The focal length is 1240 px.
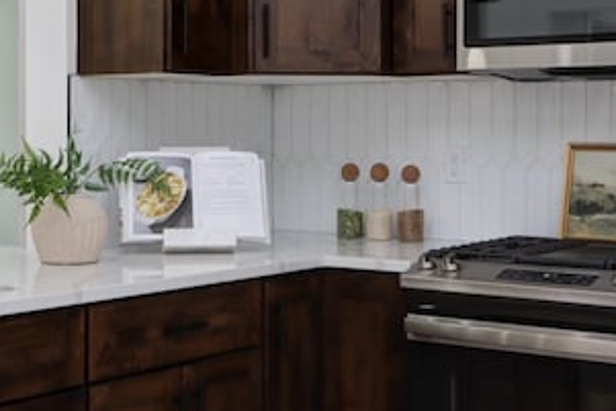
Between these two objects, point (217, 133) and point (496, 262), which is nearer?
point (496, 262)

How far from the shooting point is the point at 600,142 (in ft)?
12.0

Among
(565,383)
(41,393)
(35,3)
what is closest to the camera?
(41,393)

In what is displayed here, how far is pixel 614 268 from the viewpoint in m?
3.05

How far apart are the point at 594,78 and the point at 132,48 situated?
1.31m

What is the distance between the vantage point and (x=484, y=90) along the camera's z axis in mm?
3860

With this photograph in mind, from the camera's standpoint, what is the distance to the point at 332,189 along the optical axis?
4176mm

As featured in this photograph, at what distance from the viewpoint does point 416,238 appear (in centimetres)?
386

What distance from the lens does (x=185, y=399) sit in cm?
295

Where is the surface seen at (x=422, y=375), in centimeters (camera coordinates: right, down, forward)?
(29, 43, 321)

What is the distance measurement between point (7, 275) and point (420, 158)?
160 cm

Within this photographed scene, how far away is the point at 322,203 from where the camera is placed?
4192 millimetres

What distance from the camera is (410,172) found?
3966 mm

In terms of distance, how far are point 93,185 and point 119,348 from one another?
2.97ft

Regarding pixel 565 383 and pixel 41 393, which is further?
pixel 565 383

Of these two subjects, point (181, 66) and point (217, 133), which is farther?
point (217, 133)

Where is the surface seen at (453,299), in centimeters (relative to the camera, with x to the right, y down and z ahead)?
(36, 23, 314)

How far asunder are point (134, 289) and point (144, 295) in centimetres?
5

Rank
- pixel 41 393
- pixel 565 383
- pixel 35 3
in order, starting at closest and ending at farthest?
pixel 41 393 → pixel 565 383 → pixel 35 3

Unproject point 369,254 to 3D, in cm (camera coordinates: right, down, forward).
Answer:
(17, 13, 343)

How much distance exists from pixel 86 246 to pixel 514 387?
110cm

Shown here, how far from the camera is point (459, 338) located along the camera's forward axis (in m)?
3.13

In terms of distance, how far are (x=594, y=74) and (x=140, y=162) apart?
1.25m
